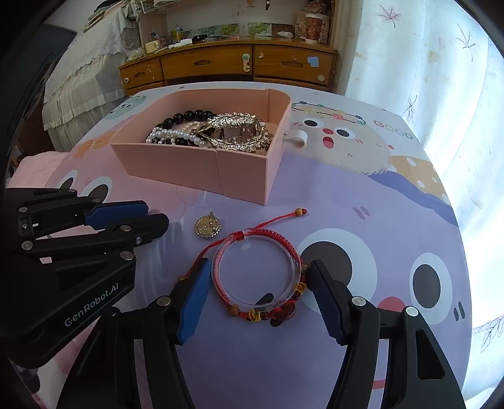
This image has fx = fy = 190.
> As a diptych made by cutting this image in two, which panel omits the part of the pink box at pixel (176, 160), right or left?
right
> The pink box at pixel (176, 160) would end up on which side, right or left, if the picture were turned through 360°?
left
